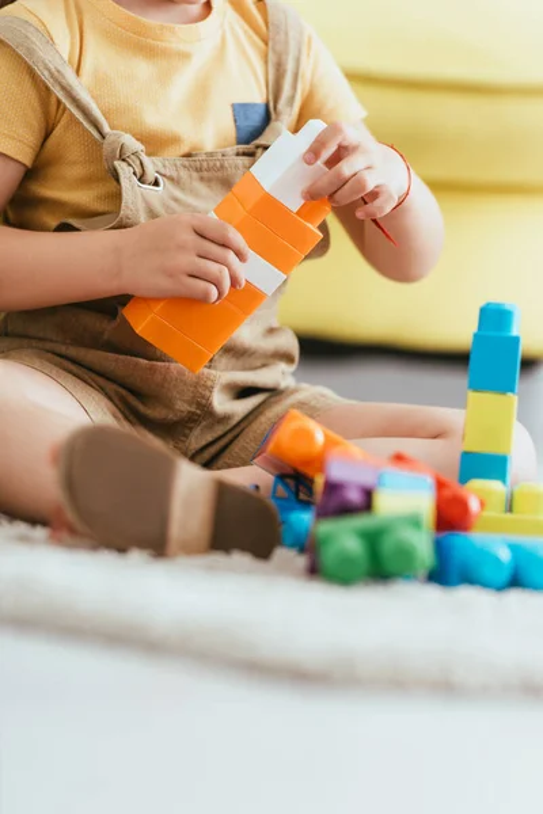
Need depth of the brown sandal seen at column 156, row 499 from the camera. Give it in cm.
90.8

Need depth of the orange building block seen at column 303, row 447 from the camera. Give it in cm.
99.4

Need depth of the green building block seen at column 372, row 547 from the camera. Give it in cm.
90.9

